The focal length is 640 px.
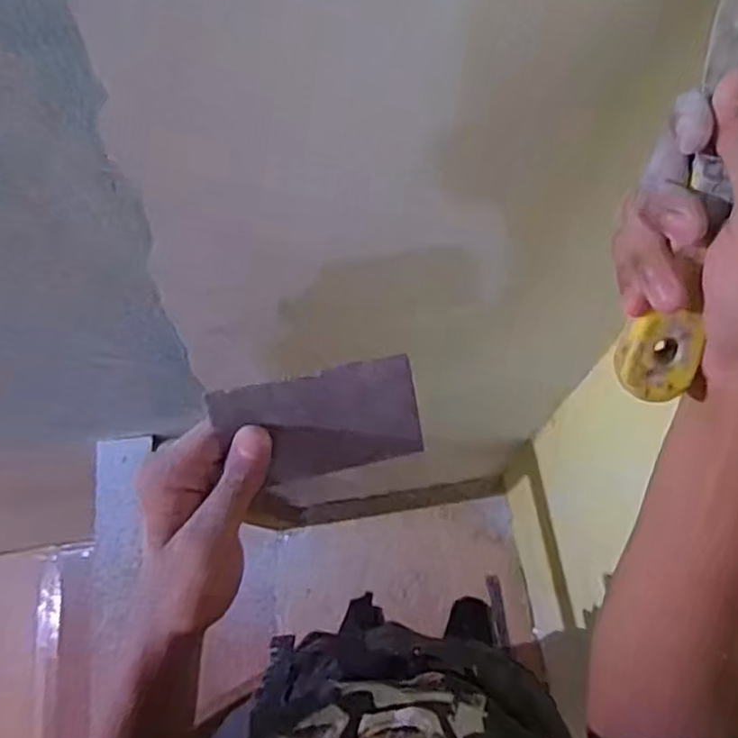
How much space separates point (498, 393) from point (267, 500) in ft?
2.070

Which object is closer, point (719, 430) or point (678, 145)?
point (678, 145)

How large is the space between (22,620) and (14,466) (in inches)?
17.37

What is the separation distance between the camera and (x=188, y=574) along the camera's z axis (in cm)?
31.7

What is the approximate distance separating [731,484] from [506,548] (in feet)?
4.505

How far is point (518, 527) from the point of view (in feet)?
5.133

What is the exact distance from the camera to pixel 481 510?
1.607 metres

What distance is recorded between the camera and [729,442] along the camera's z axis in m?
0.261

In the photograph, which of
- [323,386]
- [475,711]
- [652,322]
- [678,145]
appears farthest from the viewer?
[475,711]

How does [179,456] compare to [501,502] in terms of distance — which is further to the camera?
[501,502]

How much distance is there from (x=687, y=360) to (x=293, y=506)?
1.469 m

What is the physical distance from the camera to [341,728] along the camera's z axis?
39.7 centimetres

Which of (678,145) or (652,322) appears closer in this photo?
(678,145)

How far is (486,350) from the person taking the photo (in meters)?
1.576

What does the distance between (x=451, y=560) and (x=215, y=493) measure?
4.552 feet

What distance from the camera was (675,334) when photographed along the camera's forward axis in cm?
25.3

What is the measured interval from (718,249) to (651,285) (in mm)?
28

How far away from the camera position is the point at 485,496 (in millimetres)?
1606

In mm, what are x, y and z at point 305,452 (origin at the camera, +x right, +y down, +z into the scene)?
(-153, 207, 1645)

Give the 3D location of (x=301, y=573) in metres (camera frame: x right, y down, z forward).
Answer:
(-0.160, 0.506, 1.661)

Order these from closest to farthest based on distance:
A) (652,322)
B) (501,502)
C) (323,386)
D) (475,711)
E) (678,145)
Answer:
(678,145)
(652,322)
(323,386)
(475,711)
(501,502)

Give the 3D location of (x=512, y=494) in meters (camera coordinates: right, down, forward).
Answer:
(0.360, 0.309, 1.578)

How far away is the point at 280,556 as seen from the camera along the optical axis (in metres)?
1.661
